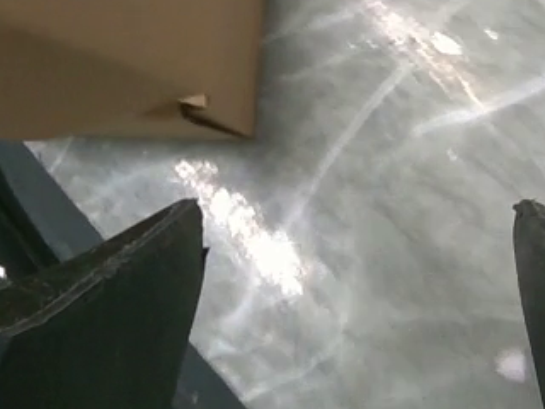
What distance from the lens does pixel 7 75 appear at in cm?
16.4

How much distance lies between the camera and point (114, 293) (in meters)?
0.108

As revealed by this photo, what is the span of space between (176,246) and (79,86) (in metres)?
0.065

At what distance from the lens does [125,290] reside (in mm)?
112

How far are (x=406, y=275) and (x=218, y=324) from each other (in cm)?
6.6

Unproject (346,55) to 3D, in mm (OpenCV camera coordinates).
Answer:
(26, -52, 230)

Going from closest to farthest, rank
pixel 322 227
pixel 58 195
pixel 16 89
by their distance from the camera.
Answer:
pixel 16 89 < pixel 322 227 < pixel 58 195

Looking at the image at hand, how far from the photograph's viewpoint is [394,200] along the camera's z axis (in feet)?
0.728

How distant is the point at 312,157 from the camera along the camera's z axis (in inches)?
9.12

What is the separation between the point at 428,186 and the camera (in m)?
0.219

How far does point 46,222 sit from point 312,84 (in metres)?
0.110

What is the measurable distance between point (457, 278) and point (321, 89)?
79 mm

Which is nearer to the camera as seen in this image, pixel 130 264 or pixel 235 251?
pixel 130 264

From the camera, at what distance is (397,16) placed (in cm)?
22.6

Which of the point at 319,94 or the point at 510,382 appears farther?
the point at 319,94

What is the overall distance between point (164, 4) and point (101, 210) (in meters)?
0.097

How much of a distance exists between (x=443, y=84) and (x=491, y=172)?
0.112 feet

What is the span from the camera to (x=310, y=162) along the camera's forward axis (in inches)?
9.12

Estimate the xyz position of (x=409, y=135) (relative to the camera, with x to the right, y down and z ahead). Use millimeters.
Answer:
(46, -23, 222)

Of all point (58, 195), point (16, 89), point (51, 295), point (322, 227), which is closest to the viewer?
point (51, 295)

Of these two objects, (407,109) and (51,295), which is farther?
(407,109)

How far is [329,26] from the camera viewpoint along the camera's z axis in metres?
0.233

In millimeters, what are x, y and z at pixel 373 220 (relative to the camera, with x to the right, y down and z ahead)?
(34, 5, 224)
